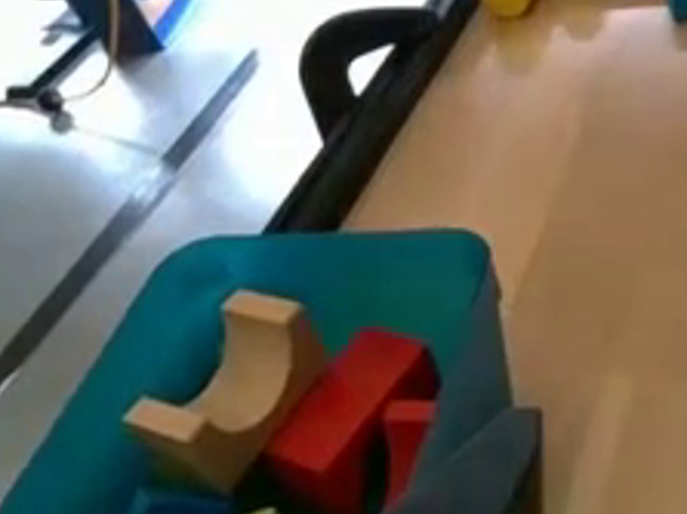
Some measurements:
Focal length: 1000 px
Can you tell how far pixel x=189, y=207 is from the camera? A rough figure will do. Answer in a sentence.
The camera is 229 cm from pixel x=189, y=207.
How far is pixel x=60, y=140 away from pixel x=383, y=383? A rough figure will do. Tell me briefly.
251 cm or so.
Find the distance between pixel x=568, y=278 and the camera. A rough figure will do. Answer in a sentence.
That's 39 cm.
How far from the camera would you say pixel x=383, y=383 is? A rough figure will do. Tell me briefly.
34 cm from the camera.
Give me the depth of pixel x=509, y=241. A rough figure will do. Tell me briefly.
About 42 cm from the camera.
Range to pixel x=633, y=287? A rough figure will do. Answer in a sentence.
The camera is 38 cm from pixel x=633, y=287.
Estimate depth: pixel x=50, y=140. A rough figure will do. Answer in a sentence.
Pixel x=50, y=140 sits about 274 cm away.
